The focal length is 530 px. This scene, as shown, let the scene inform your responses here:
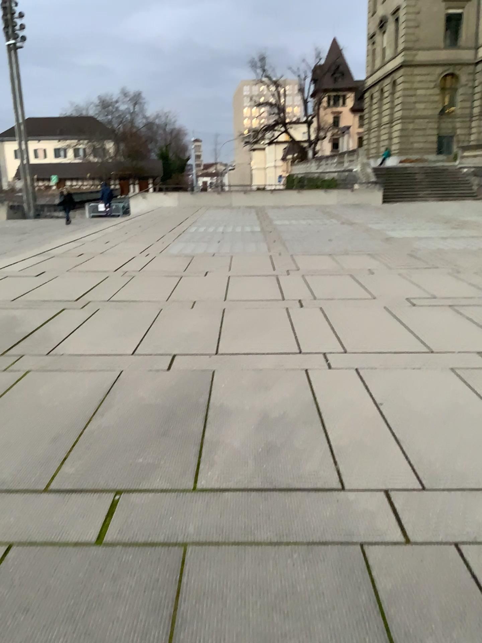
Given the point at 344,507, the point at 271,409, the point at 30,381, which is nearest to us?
the point at 344,507

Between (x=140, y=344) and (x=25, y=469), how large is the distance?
2.12m

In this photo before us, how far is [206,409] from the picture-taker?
3574mm

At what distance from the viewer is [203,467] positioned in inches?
113

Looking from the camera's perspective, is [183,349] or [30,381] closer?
[30,381]

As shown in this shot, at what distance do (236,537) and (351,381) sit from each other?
2.00 metres

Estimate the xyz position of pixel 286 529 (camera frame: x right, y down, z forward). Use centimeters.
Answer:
(20, 95, 235)

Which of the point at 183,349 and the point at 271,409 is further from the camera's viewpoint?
the point at 183,349

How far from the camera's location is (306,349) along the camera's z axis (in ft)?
15.7

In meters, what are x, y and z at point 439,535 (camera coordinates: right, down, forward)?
(0.86, 0.95, 2.30)

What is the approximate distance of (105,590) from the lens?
2.00 m

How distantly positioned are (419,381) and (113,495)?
2451mm

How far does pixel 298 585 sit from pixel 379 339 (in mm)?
3226

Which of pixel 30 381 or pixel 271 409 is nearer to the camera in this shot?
pixel 271 409

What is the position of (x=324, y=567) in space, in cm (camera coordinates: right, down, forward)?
(33, 101, 212)

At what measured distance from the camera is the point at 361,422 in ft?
11.0

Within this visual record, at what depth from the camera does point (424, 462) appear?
9.45 ft

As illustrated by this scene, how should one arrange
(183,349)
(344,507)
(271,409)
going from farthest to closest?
1. (183,349)
2. (271,409)
3. (344,507)

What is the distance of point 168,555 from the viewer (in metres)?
2.19

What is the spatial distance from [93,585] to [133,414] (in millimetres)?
1515

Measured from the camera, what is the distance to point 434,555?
7.15ft

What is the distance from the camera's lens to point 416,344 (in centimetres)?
480

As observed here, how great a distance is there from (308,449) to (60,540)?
4.58 ft
